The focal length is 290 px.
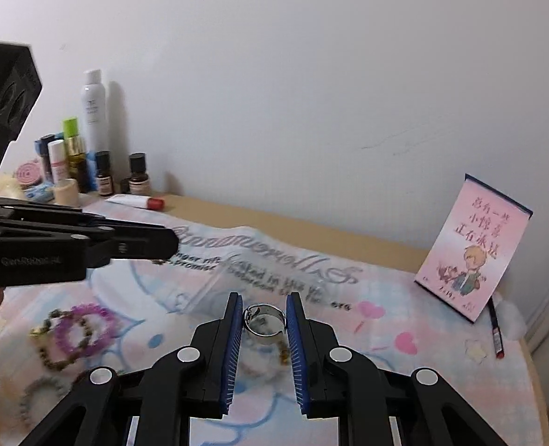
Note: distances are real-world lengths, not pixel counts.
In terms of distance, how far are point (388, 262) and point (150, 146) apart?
1.511 ft

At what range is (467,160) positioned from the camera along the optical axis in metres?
0.366

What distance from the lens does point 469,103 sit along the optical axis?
1.076 ft

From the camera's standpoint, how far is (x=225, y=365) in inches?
2.94

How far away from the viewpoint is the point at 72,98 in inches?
18.74

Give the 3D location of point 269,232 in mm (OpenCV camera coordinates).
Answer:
(-8, 14, 433)

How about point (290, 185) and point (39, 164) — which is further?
point (39, 164)

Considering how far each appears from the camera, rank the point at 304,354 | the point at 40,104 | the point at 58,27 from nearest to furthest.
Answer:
the point at 304,354
the point at 58,27
the point at 40,104

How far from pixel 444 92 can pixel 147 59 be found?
0.490 metres

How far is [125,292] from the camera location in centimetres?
28.7

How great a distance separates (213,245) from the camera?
1.253 ft

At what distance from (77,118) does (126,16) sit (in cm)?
22.5

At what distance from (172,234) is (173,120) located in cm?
36.8

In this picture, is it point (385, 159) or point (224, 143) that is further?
point (224, 143)

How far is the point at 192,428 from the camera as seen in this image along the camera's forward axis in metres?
0.173

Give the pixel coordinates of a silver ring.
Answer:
(263, 319)

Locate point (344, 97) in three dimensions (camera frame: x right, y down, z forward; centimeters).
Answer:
(10.3, -18.2, 38.1)

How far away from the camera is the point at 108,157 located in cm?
46.0
